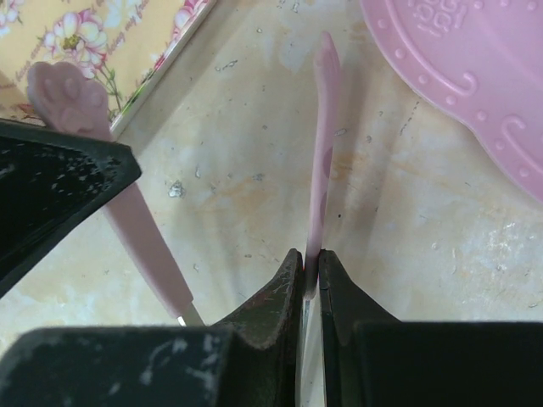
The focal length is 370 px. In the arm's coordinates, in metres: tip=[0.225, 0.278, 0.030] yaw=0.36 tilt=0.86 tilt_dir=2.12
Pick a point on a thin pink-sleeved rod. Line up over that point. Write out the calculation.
Thin pink-sleeved rod: at (69, 101)
Spot straight below the gripper: (324, 250)
Gap right in the image ≈ -0.074 m
Gap up in the image ≈ 0.054 m
Image right, in the arm's axes = (cos(yaw), sin(yaw)) = (cos(0.36), sin(0.36)) = (0.936, 0.352)
Image up, in the arm's axes = (-sin(yaw), cos(yaw)) = (-0.352, 0.936)
Move = gap right × image right + gap up × image up = -0.074 × (0.936, 0.352) + 0.054 × (-0.352, 0.936) = (-0.088, 0.024) m
Goal = tip + move = (0.225, 0.278) + (-0.088, 0.024) = (0.137, 0.302) m
Length of the move = √((-0.088)² + 0.024²) = 0.091 m
Lined up already (within 0.02 m)? 0.091 ≥ 0.02, so no
